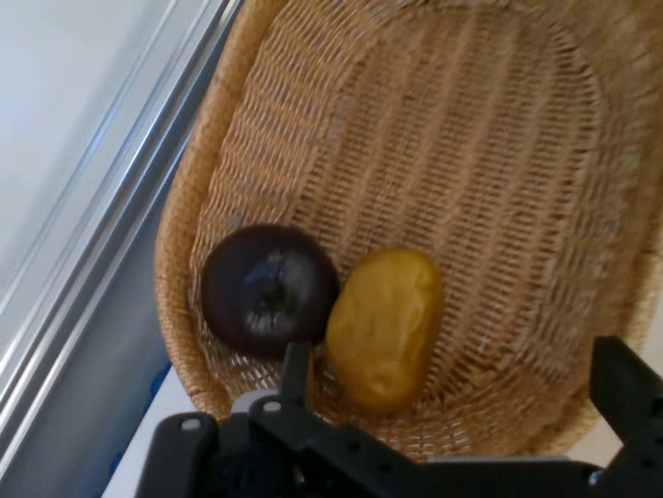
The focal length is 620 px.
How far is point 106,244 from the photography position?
517 mm

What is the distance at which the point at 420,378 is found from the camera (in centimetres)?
33.8

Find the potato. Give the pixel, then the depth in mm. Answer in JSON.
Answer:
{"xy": [386, 324], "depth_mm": 334}

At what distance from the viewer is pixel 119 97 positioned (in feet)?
1.649

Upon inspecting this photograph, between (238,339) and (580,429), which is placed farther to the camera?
(238,339)

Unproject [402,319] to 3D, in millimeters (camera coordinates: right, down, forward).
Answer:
(37, 38, 333)

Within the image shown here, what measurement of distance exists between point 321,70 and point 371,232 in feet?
0.395

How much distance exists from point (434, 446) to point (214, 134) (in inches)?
8.84

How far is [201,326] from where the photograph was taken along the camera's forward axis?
374 mm

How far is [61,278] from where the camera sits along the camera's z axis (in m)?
0.494

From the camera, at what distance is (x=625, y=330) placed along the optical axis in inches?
11.12

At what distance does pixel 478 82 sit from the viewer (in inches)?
15.81

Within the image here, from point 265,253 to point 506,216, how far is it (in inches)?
5.74

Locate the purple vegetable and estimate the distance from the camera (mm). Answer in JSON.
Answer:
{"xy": [269, 289], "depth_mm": 343}

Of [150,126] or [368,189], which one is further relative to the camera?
[150,126]

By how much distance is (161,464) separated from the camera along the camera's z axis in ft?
0.360

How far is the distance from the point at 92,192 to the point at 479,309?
318 millimetres

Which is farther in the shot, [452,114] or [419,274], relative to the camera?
[452,114]

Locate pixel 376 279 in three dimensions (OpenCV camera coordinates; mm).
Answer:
(24, 17, 344)
